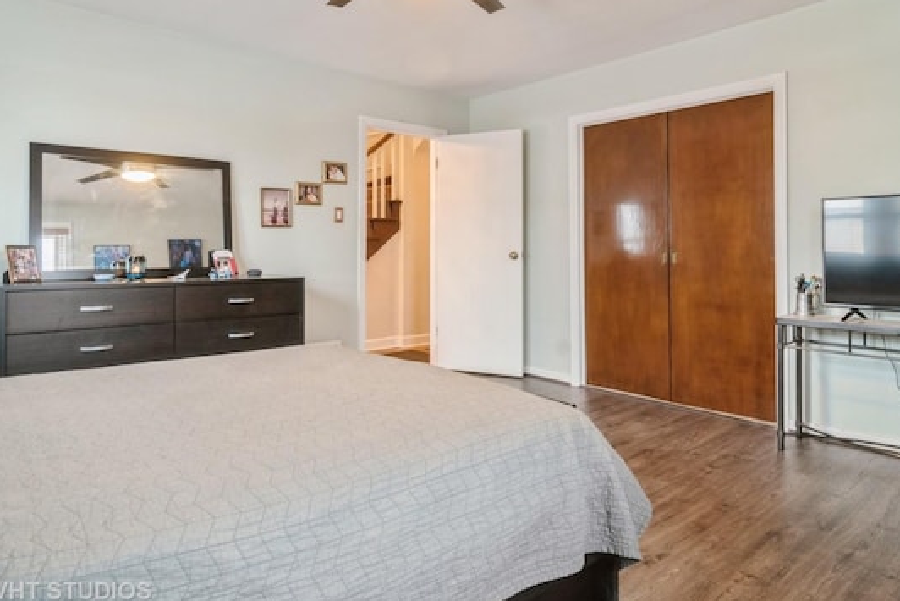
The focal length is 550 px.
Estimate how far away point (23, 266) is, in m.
2.891
